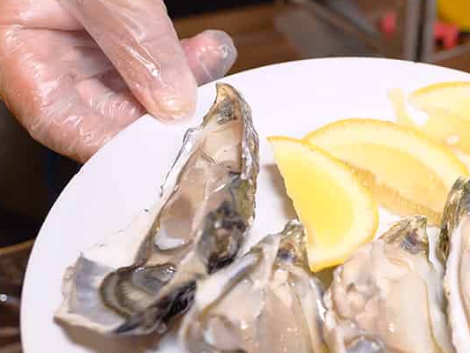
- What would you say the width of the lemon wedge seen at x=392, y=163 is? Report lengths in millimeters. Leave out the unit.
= 33
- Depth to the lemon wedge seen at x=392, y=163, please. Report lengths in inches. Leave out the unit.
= 14.7
